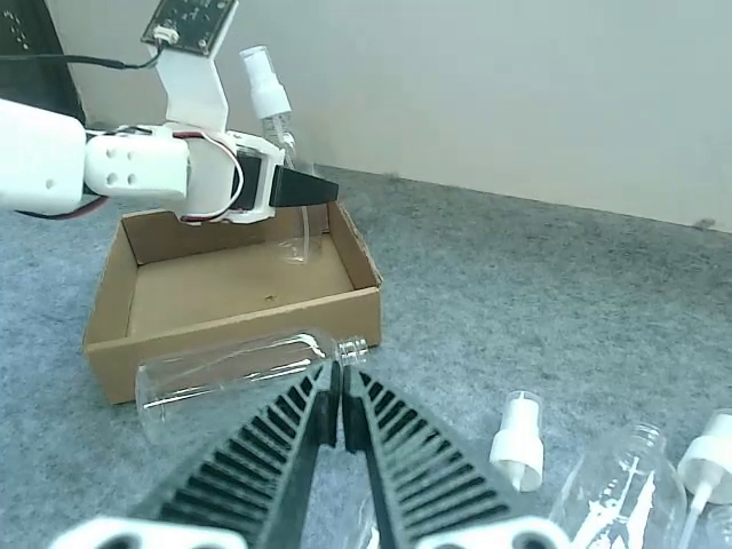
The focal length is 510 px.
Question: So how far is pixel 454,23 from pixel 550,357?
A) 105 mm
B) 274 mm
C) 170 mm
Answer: B

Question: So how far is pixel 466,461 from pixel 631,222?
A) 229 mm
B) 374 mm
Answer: B

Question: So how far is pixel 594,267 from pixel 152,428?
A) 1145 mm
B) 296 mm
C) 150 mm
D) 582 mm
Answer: B

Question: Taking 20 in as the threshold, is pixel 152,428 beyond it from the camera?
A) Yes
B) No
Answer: B

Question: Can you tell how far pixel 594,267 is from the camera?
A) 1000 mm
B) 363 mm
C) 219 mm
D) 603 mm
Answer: B

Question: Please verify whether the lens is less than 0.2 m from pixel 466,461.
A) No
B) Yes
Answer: B

